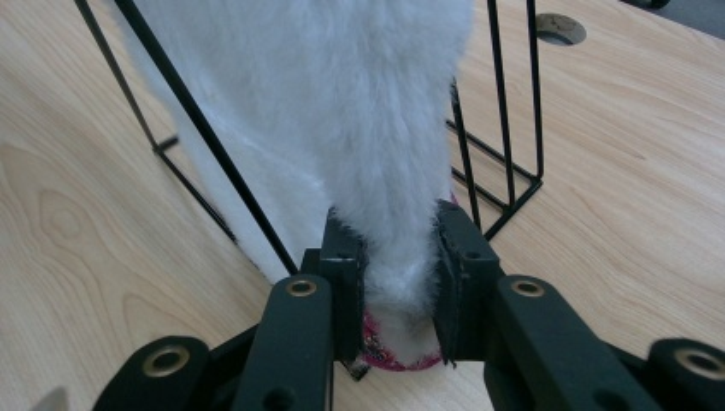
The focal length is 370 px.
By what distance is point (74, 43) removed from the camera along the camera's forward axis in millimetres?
302

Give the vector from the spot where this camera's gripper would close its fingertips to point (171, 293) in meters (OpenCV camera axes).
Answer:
(-0.106, 0.039, 0.077)

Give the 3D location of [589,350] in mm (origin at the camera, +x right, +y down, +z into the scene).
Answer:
(33, 21, 53)

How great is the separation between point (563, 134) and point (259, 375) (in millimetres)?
264

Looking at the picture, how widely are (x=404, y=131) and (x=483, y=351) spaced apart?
49 mm

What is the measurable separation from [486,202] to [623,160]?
10.2cm

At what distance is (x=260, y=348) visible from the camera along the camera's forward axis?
0.177 ft

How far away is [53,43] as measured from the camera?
302 mm

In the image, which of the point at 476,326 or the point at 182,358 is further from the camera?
the point at 476,326

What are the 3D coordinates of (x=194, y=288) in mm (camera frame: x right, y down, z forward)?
(-87, 43, 191)

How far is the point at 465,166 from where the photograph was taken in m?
0.21

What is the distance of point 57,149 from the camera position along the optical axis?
0.24 m

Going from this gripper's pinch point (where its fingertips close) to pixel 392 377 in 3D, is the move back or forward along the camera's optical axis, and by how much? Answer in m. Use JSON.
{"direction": "forward", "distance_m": 0.057}

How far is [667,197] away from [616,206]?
0.114 ft

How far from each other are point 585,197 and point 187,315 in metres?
0.23

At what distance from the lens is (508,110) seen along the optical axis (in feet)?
0.87

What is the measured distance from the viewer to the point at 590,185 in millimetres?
230

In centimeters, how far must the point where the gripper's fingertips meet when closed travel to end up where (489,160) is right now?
15.2

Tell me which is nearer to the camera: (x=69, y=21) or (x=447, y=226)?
(x=447, y=226)

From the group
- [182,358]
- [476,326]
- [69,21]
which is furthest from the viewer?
[69,21]

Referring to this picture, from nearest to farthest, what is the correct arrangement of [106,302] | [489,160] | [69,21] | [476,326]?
[476,326], [106,302], [489,160], [69,21]

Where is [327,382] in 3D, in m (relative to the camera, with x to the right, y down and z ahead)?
(-0.005, 0.024, 0.050)

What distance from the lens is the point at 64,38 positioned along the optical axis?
0.31m

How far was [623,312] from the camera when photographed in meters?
0.19

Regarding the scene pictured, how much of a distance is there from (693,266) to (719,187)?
67mm

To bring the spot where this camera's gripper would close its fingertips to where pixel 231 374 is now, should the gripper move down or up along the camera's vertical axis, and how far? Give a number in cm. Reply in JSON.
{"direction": "down", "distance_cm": 2.2}

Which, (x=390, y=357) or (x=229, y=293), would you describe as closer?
(x=390, y=357)
